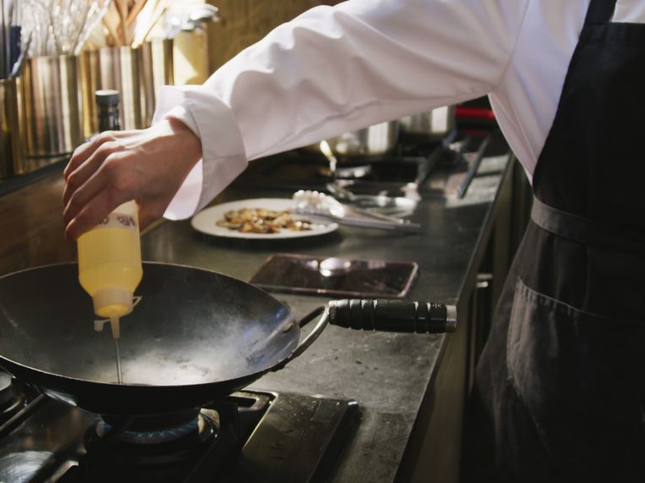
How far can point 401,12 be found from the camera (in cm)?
119

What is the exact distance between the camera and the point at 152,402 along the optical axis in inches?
32.9

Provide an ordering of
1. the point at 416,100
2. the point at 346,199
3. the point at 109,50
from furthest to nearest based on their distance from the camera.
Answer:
the point at 346,199 → the point at 109,50 → the point at 416,100

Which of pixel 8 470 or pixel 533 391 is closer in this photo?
pixel 8 470

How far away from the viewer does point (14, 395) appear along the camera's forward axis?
42.7 inches

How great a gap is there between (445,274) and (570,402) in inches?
16.2

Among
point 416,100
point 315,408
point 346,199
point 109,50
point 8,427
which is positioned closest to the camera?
point 8,427

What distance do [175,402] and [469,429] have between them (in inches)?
33.0

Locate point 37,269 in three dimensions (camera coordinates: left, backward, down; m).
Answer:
(0.34, -1.08, 0.03)

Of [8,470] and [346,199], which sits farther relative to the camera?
[346,199]

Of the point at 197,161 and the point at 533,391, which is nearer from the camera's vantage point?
the point at 197,161

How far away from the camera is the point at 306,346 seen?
95 centimetres

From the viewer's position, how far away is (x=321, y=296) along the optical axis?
4.99 feet

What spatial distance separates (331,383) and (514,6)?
0.54 meters

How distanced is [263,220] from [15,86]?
668mm

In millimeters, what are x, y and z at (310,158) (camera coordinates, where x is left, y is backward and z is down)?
(36, -2624, -239)

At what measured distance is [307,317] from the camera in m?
1.03

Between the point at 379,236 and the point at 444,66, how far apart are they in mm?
713

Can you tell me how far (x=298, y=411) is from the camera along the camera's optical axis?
106 centimetres

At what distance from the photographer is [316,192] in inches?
82.3

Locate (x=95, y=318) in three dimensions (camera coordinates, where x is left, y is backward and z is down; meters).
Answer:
(0.28, -1.12, 0.10)

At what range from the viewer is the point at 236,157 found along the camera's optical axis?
112 cm

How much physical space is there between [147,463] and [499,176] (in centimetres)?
166
